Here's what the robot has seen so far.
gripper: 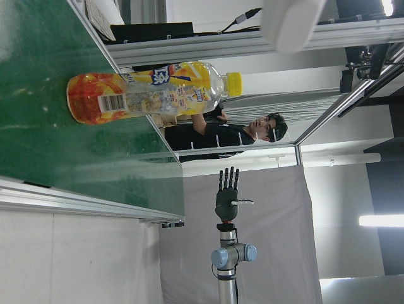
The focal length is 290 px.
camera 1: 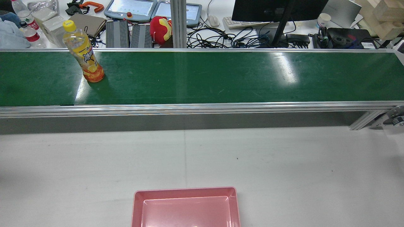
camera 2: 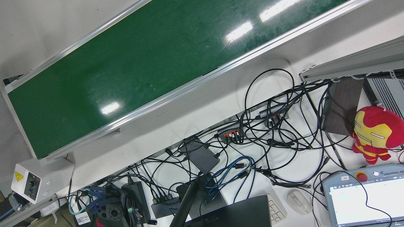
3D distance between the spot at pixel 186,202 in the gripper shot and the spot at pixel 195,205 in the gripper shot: 0.06 m.
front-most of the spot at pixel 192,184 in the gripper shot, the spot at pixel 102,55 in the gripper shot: The spot at pixel 102,55 in the gripper shot.
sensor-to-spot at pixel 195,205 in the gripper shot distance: 1.85 m.
